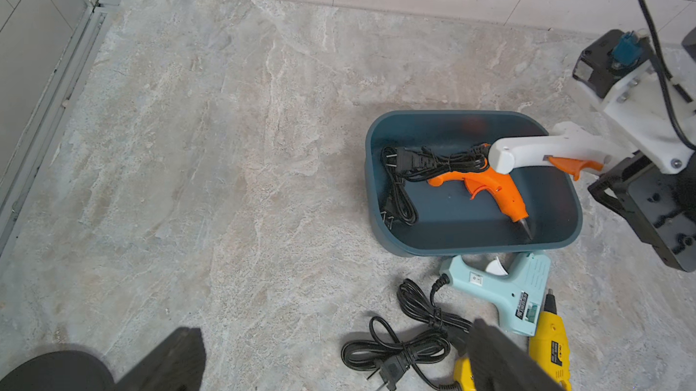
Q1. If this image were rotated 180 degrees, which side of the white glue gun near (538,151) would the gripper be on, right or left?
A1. right

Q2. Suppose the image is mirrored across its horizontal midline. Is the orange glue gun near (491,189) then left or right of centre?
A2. right

